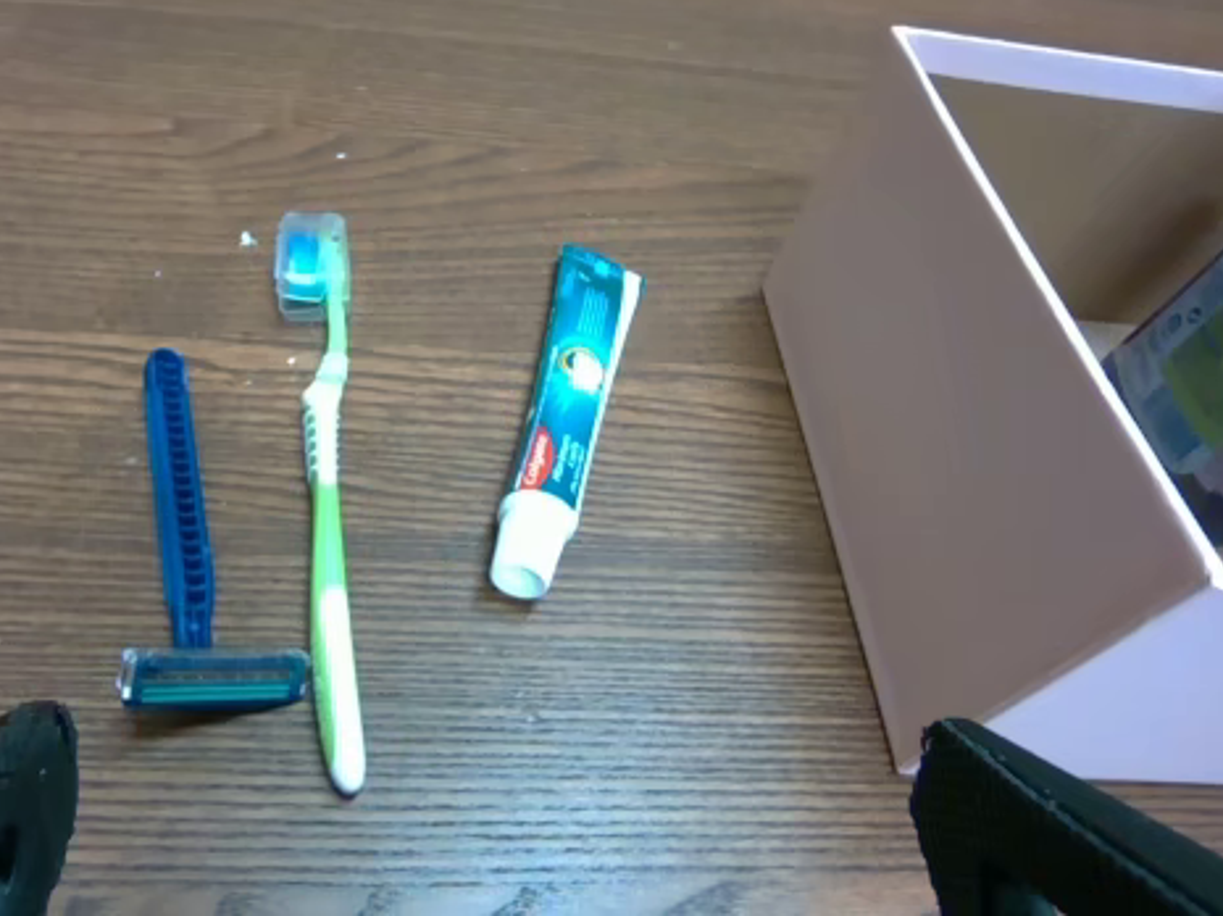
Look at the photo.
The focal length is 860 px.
Is the teal toothpaste tube @ (x=595, y=296) narrow enough to grasp if the fingers open to 1 cm? Yes or no? -> no
Horizontal position check: is the teal toothpaste tube @ (x=595, y=296) right or left of the green toothbrush @ (x=316, y=288) in the image? -> right
